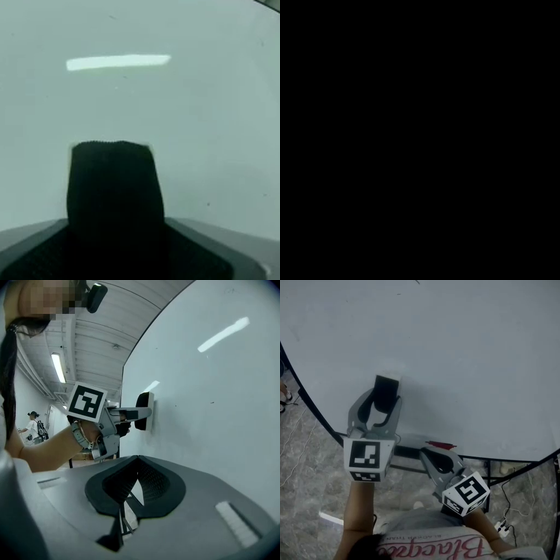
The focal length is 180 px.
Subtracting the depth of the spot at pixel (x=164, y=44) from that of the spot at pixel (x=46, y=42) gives -5.0 cm.
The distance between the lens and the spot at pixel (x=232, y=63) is 23.3 cm.
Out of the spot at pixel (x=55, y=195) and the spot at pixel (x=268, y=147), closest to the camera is the spot at pixel (x=55, y=195).
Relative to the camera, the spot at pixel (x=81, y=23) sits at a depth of 17.1 cm.
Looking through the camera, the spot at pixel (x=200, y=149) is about 16.0 cm away.
